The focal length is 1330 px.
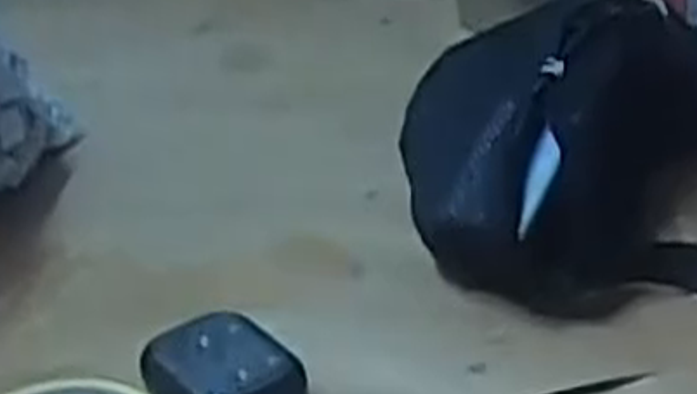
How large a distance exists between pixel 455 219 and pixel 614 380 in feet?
0.39

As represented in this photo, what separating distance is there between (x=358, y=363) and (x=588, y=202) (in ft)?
0.45

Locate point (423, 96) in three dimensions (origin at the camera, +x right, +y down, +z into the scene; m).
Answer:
(0.040, -0.054, 0.711)

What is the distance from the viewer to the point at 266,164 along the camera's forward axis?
2.777 ft

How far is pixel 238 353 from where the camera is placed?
1.908 feet

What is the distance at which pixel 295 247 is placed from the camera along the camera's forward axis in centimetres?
70.8

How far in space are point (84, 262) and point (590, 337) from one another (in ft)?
0.93

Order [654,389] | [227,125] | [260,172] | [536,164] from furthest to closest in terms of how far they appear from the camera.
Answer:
1. [227,125]
2. [260,172]
3. [536,164]
4. [654,389]

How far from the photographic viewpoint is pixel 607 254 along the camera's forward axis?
64.2cm

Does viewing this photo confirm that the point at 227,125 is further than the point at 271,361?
Yes

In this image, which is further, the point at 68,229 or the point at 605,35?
the point at 68,229

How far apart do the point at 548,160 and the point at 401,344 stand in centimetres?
11.2

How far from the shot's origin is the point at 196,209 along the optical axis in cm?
77.9

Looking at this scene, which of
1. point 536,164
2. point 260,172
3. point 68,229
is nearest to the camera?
point 536,164

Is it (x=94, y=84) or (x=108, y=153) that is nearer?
(x=108, y=153)

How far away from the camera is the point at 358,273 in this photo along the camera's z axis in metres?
0.70

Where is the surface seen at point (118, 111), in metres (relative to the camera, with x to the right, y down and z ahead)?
(-0.156, -0.058, 0.923)

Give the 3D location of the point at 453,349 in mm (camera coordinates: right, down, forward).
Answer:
(47, 69, 599)

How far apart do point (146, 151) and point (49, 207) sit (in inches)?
4.31

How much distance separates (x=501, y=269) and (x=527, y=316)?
0.03m

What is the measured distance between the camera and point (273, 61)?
1.00 metres

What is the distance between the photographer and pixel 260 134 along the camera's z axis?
90.8 centimetres

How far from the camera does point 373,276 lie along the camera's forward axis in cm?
68.4
